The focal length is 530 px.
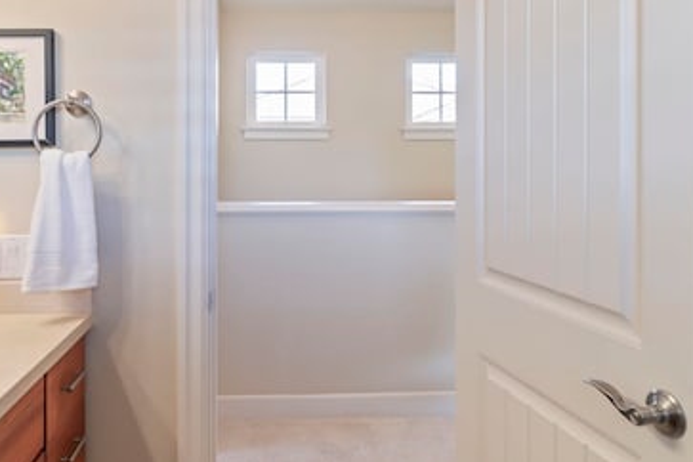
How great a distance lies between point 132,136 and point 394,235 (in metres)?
1.59

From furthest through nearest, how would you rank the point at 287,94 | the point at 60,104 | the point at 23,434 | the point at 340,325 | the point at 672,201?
the point at 287,94
the point at 340,325
the point at 60,104
the point at 23,434
the point at 672,201

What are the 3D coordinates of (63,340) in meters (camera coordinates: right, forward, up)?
(-0.66, 1.20, -0.25)

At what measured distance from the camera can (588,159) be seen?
3.18 ft

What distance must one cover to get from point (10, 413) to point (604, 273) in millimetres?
1086

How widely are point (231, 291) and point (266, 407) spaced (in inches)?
22.9

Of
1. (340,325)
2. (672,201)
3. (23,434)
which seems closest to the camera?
(672,201)

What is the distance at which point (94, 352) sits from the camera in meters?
1.41

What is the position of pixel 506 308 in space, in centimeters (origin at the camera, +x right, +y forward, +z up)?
(33, 124, -16)

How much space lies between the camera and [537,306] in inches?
44.9

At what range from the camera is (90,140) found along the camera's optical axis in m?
1.33

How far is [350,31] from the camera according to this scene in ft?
12.6

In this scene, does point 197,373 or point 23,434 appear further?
point 197,373

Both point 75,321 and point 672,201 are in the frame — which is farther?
point 75,321

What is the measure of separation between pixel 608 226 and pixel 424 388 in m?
2.03

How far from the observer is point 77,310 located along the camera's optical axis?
53.1 inches

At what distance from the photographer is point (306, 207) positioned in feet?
8.52

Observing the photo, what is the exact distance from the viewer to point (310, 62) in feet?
12.6

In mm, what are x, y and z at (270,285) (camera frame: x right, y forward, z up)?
(-384, 2605, -253)

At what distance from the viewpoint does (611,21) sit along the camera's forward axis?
2.93 feet

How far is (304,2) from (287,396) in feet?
8.36

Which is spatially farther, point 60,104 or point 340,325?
point 340,325

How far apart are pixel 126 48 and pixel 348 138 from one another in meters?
2.78
